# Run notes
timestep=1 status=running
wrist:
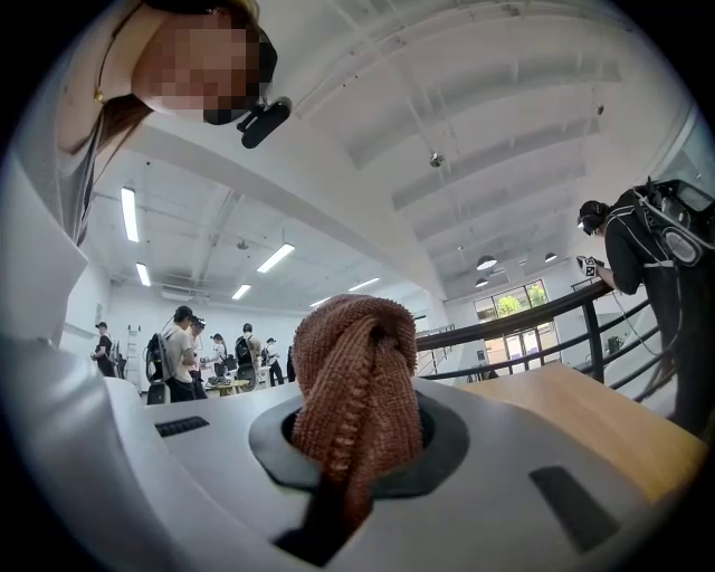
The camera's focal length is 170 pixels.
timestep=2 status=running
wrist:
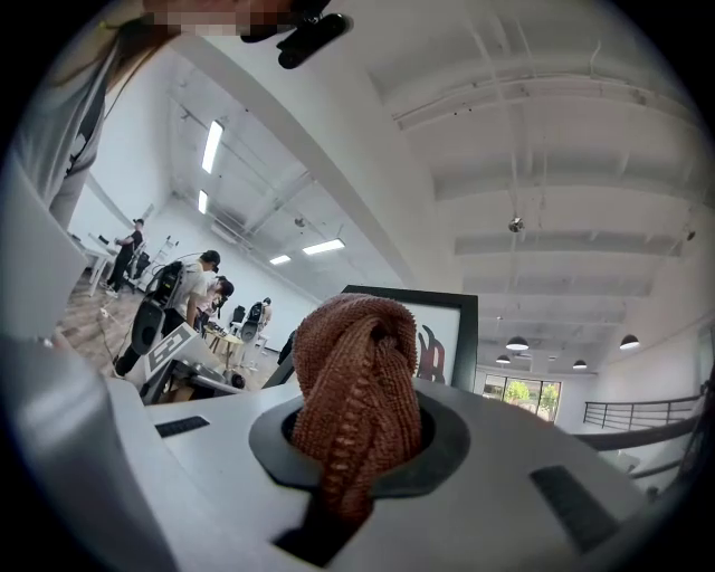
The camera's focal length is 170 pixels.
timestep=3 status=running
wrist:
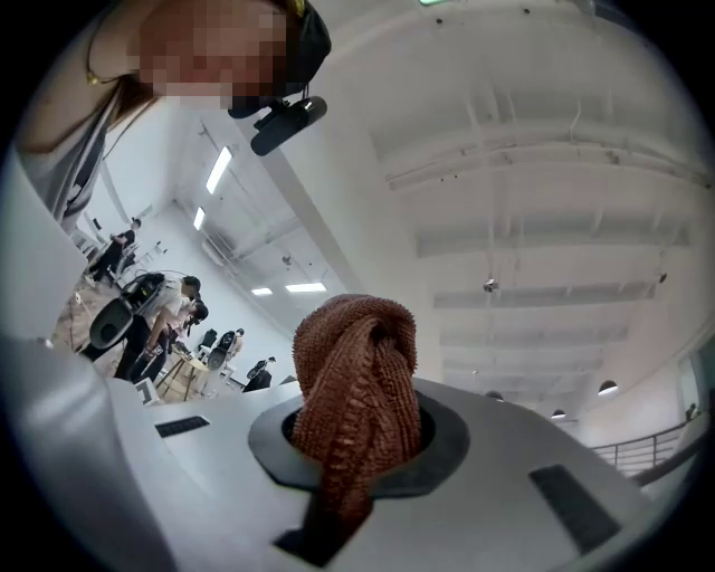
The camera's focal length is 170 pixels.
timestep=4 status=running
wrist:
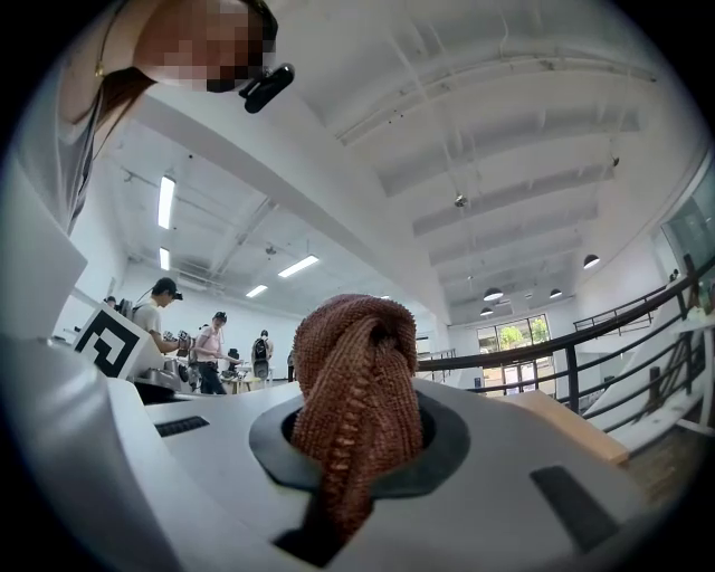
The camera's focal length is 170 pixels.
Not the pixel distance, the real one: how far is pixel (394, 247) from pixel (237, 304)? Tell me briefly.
Estimated: 6.49 m.

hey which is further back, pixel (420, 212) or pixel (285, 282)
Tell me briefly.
It's pixel (285, 282).

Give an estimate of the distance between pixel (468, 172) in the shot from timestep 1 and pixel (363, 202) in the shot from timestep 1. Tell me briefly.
They're about 2.34 m apart.

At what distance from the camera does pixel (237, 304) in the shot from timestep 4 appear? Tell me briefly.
Somewhere near 5.83 m.

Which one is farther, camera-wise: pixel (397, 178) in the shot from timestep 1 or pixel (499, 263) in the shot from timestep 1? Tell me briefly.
Pixel (499, 263) in the shot from timestep 1 is more distant.

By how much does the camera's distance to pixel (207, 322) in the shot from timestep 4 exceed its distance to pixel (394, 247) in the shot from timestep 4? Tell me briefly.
2.18 m.

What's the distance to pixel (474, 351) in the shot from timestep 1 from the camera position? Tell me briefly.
About 6.67 m.

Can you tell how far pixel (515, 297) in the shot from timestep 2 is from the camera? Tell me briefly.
About 3.53 m from the camera.

